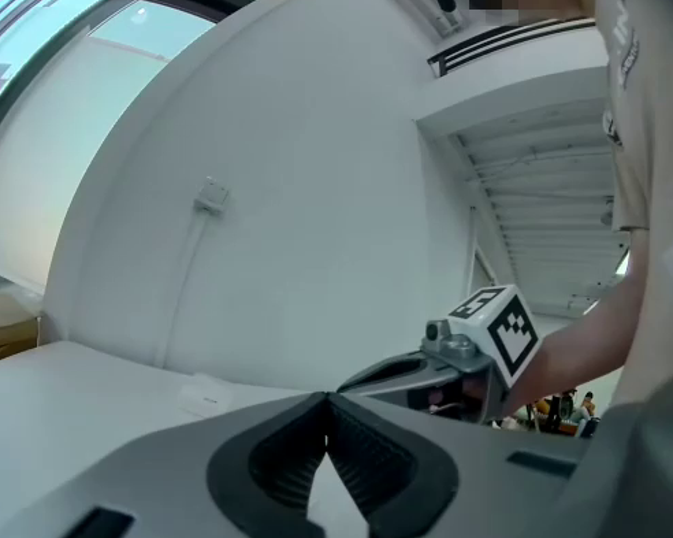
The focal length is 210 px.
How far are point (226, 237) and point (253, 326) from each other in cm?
28.7

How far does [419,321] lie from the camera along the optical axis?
1.185 metres

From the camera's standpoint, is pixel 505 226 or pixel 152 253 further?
pixel 505 226

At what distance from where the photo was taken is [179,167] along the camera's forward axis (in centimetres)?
48.0

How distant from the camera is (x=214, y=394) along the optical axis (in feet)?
1.017

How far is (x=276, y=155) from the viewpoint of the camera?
66.4cm

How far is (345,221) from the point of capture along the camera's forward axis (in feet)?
2.744

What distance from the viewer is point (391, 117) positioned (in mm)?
1071

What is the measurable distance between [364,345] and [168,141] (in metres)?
1.051

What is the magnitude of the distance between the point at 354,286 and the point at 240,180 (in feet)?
1.919

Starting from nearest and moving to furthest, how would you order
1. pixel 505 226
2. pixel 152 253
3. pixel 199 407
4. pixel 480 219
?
pixel 199 407
pixel 152 253
pixel 480 219
pixel 505 226

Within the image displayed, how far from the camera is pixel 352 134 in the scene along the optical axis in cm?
87.4

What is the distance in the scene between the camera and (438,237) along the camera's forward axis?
1.334 metres

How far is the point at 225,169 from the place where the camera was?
562 millimetres

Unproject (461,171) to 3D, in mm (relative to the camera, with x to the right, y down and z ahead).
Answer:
(1029, -820, 1519)

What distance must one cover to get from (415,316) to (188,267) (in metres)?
1.130

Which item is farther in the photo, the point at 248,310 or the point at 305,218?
the point at 305,218

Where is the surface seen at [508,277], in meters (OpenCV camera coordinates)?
(2.760, 0.066, 2.812)

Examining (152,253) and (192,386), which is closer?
(192,386)

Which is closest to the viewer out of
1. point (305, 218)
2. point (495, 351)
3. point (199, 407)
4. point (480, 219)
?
point (495, 351)

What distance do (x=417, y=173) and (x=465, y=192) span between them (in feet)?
2.797

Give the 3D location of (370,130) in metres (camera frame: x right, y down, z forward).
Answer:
(0.170, -0.694, 0.948)

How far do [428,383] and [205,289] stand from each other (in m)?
0.591
